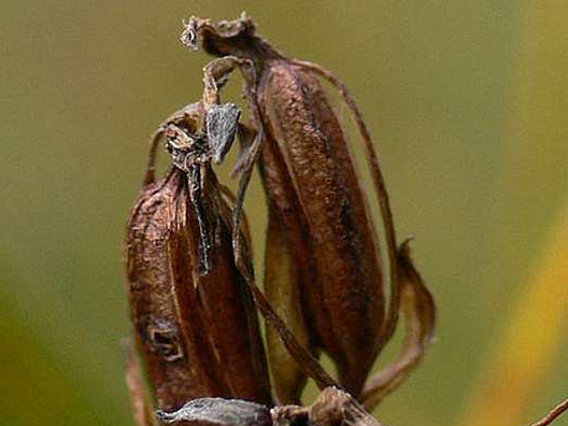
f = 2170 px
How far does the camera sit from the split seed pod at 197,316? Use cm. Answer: 7.5
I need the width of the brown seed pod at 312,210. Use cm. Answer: 0.4
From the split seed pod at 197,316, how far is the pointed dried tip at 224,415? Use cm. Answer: 0.5
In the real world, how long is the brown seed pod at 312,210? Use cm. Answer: 1.4
